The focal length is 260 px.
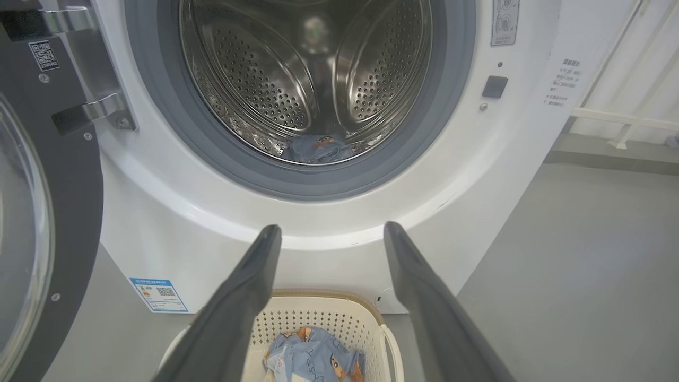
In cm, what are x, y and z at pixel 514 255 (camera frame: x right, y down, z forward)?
(45.8, 18.1, 66.7)

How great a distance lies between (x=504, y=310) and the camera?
54.2cm

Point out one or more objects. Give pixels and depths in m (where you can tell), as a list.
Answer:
- gasket [329, 183]: 0.331 m
- blue garment [317, 148]
- washing machine door [74, 212]: 0.221 m

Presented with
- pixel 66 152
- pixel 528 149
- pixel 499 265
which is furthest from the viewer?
pixel 499 265

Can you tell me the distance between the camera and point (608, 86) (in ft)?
3.487

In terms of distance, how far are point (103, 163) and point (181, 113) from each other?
106 mm

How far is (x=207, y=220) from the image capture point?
1.102 ft

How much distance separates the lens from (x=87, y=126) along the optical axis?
0.223 metres

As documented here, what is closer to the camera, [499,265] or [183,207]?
[183,207]

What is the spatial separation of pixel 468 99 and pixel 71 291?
1.414 feet

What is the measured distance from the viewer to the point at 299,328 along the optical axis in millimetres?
441

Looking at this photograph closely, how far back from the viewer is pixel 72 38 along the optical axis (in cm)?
19.7

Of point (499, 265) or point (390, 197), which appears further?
point (499, 265)

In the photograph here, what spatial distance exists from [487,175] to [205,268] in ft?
1.328

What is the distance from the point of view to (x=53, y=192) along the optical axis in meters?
0.201

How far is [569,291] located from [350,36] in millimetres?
751

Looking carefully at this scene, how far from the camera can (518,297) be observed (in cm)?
56.8

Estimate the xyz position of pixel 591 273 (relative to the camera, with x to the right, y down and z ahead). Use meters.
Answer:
(0.645, 0.222, 0.634)
